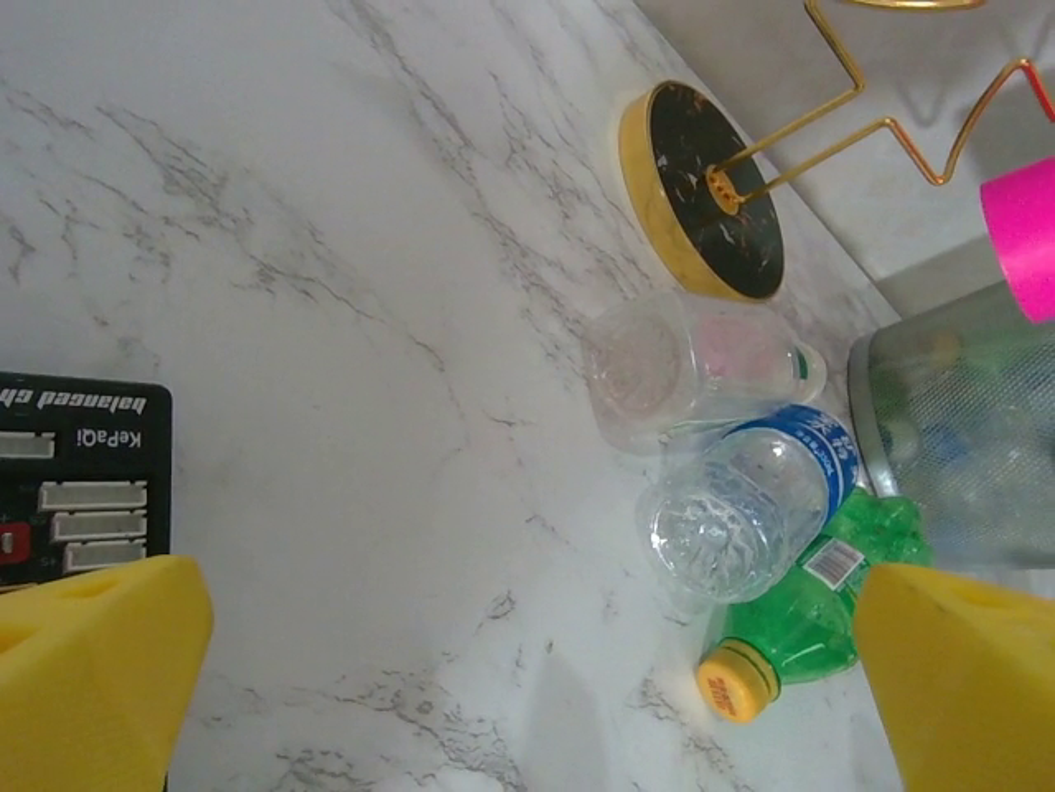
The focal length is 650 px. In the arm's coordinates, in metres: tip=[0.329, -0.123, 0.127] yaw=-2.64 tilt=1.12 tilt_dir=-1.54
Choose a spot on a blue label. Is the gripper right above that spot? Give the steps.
Blue label: pixel (823, 443)
Spot straight below the gripper: (240, 625)
Gap right in the image ≈ 0.236 m
Gap up in the image ≈ 0.094 m
Image right, in the arm's axes = (cos(yaw), sin(yaw)) = (cos(-2.64), sin(-2.64)) = (-0.877, -0.481)
Image up, in the arm's axes = (-sin(yaw), cos(yaw)) = (0.481, -0.877)
Move = gap right × image right + gap up × image up = 0.236 × (-0.877, -0.481) + 0.094 × (0.481, -0.877) = (-0.162, -0.196) m
Target = tip + move = (0.329, -0.123) + (-0.162, -0.196) = (0.167, -0.319) m
Distance to move = √((-0.162)² + (-0.196)²) = 0.254 m
Lined up (within 0.02 m)? 0.254 ≥ 0.02, so no
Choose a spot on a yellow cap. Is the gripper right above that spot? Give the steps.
Yellow cap: pixel (737, 682)
Spot straight below the gripper: (240, 625)
Gap right in the image ≈ 0.204 m
Gap up in the image ≈ -0.014 m
Image right, in the arm's axes = (cos(yaw), sin(yaw)) = (cos(-2.64), sin(-2.64)) = (-0.877, -0.481)
Image up, in the arm's axes = (-sin(yaw), cos(yaw)) = (0.481, -0.877)
Move = gap right × image right + gap up × image up = 0.204 × (-0.877, -0.481) + (-0.014) × (0.481, -0.877) = (-0.186, -0.086) m
Target = tip + move = (0.329, -0.123) + (-0.186, -0.086) = (0.143, -0.209) m
Distance to move = √((-0.186)² + (-0.086)²) = 0.205 m
Lined up (within 0.02 m)? 0.205 ≥ 0.02, so no
